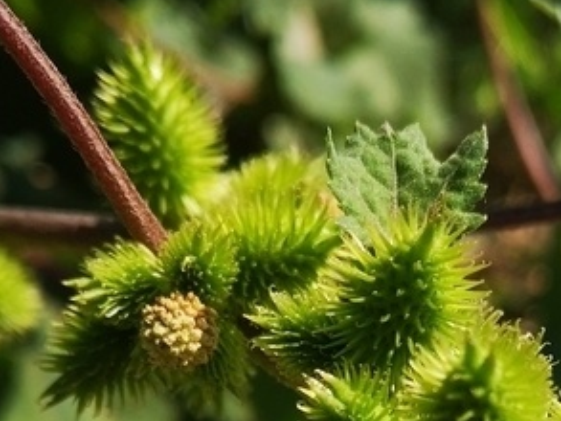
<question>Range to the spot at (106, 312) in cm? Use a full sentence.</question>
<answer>From the lens, the spot at (106, 312) is about 17.2 centimeters away.</answer>
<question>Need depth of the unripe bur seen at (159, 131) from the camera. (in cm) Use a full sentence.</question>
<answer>The distance between the lens and the unripe bur seen at (159, 131) is 19.1 centimeters.</answer>
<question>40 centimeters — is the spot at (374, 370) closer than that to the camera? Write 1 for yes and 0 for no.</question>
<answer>1</answer>
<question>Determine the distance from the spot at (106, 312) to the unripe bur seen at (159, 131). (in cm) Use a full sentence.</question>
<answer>Going straight from the spot at (106, 312) to the unripe bur seen at (159, 131) covers 2.7 centimeters.</answer>
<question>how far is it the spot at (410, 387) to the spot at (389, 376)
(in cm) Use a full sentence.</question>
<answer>The spot at (410, 387) and the spot at (389, 376) sit about 0.5 centimeters from each other.</answer>
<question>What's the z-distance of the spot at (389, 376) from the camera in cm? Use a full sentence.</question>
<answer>Seen from the camera, the spot at (389, 376) lies at a depth of 17.0 centimeters.</answer>
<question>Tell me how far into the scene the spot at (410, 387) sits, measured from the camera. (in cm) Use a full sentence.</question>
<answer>The depth of the spot at (410, 387) is 16.6 centimeters.</answer>
